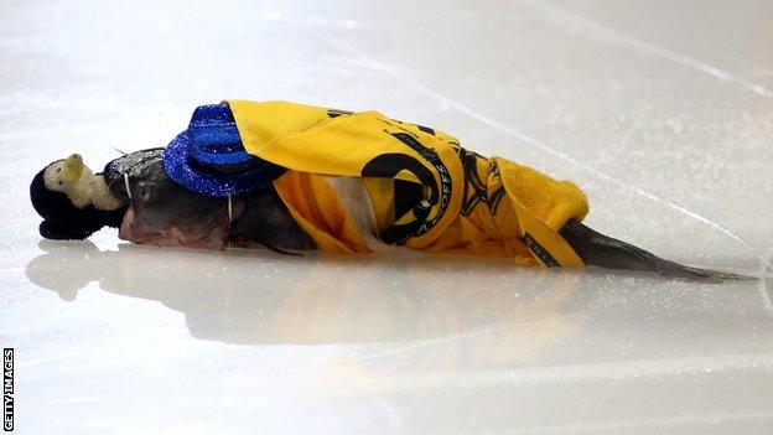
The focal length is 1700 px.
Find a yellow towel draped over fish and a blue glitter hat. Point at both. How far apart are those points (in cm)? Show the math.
Yellow towel draped over fish: at (409, 185), depth ≈ 208.4 cm
Blue glitter hat: at (216, 156), depth ≈ 209.3 cm
Gap across the image ≈ 24.0 cm
Depth gap = 209.3 - 208.4 = 0.9 cm
Total distance = √(gap across the image² + depth gap²) = √(24.0² + 0.9²) = 24.0 cm
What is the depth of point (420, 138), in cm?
211.3
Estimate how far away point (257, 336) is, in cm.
195.3
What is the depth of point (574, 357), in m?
1.93
